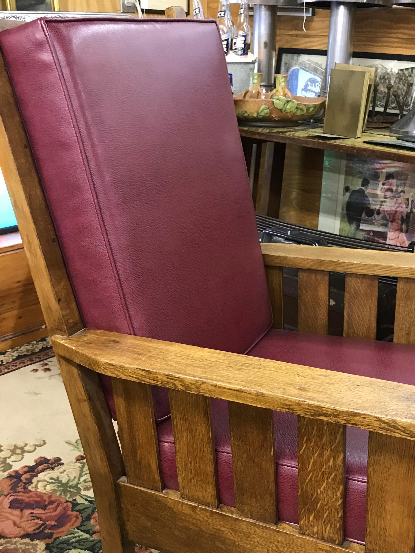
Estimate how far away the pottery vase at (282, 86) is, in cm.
168.7
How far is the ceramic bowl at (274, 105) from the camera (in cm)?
165.8
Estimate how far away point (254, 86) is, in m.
1.691
